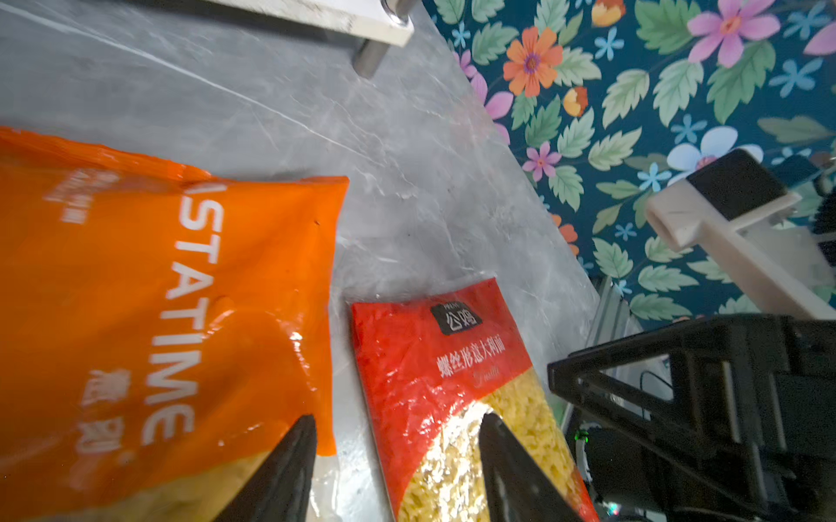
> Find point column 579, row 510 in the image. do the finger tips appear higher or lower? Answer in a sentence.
In the image, the finger tips appear higher than point column 579, row 510.
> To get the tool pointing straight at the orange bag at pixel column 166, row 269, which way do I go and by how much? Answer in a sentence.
For a straight-on approach to the orange bag at pixel column 166, row 269, shift the end effector 4.0 inches to the left and 1.2 inches up.
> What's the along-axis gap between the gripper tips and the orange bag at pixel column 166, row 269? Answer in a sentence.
Depth-wise, along the approach, the orange bag at pixel column 166, row 269 lies in front of the fingers by 1.9 inches.
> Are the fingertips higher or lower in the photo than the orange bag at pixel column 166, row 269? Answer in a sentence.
The fingertips are lower in the photo.
